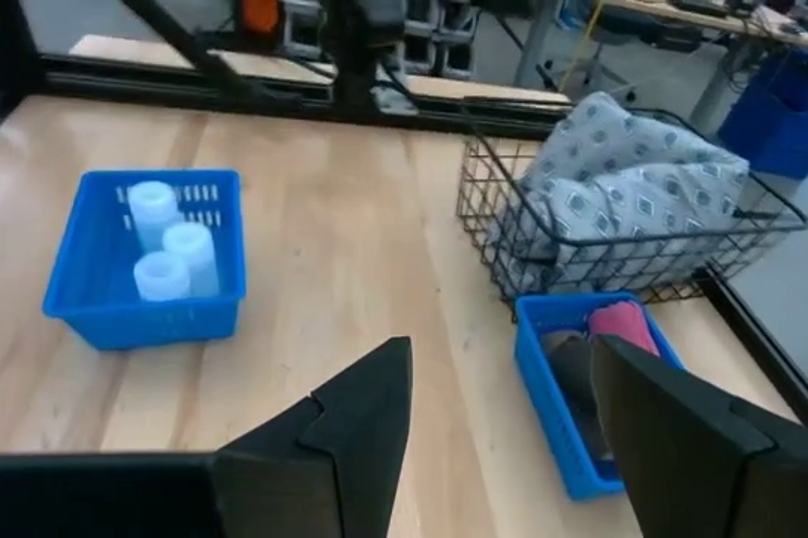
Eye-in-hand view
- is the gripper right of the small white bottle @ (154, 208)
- Yes.
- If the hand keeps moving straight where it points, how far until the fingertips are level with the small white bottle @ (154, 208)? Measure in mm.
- 260 millimetres.
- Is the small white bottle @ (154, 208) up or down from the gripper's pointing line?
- Down.
